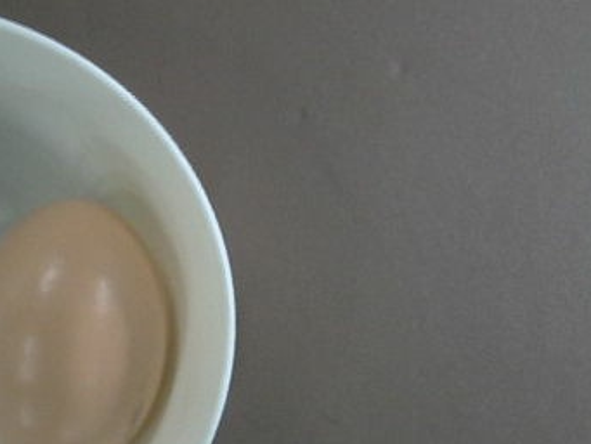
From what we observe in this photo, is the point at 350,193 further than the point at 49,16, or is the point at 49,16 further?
the point at 350,193

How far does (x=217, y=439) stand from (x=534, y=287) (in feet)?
0.320

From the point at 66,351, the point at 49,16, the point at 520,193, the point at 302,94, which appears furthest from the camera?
the point at 520,193

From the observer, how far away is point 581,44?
23.0 cm

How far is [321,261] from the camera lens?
213 millimetres

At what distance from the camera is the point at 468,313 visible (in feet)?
0.743

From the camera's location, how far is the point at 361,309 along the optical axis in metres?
0.217

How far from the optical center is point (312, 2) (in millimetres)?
207

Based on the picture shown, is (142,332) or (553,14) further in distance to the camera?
(553,14)

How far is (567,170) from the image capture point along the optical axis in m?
0.232

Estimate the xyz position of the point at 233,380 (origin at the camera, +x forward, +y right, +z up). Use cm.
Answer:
(20.7, -1.6, -4.1)

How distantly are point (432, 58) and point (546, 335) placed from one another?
8.4cm

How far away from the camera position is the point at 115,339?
16.9cm

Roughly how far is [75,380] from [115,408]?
11mm

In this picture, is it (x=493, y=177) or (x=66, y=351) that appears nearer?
(x=66, y=351)

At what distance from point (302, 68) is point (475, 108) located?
0.163 feet

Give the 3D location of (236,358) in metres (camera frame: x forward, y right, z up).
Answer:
(0.207, -0.015, -0.035)

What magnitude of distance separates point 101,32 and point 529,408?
0.155 meters

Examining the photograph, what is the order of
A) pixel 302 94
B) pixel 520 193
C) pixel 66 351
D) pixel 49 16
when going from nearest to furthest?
1. pixel 66 351
2. pixel 49 16
3. pixel 302 94
4. pixel 520 193

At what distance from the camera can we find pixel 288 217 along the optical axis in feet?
0.686

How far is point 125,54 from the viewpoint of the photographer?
193mm

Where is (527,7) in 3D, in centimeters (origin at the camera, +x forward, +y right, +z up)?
(22.5, 6.3, 5.8)
